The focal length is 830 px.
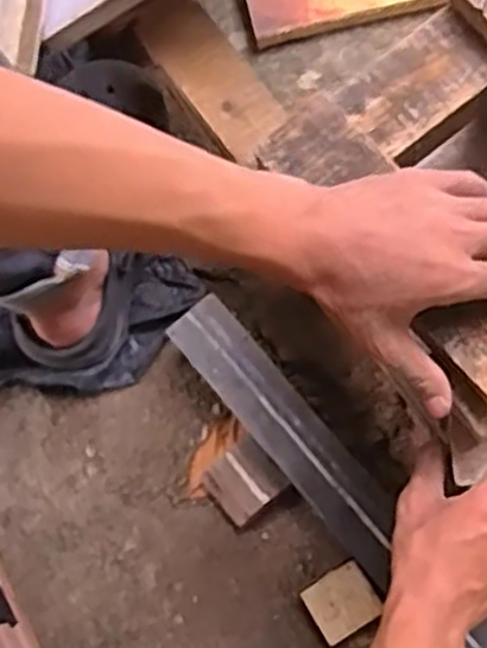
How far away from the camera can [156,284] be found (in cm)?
81.3

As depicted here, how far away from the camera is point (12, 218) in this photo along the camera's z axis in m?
0.351

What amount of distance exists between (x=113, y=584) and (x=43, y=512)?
9.3 centimetres

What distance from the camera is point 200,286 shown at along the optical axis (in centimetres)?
80.1

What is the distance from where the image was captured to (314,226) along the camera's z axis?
433 mm

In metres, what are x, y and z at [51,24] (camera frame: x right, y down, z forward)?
(-0.140, -0.223, 0.673)

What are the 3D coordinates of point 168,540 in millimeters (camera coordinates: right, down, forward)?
(-65, 194, 743)

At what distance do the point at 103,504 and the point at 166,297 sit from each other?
20.0 cm

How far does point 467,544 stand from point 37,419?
461 mm

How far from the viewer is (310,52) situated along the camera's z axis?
2.758ft

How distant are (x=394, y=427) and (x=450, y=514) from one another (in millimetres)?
250

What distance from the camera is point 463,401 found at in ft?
1.592

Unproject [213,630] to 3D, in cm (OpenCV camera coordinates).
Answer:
(-2.6, 26.9, 71.8)

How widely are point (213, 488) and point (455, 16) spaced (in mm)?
440

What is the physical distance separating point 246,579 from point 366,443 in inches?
6.30

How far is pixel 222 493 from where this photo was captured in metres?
0.738

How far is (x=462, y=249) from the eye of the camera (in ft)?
1.461

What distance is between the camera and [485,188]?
47.1 cm
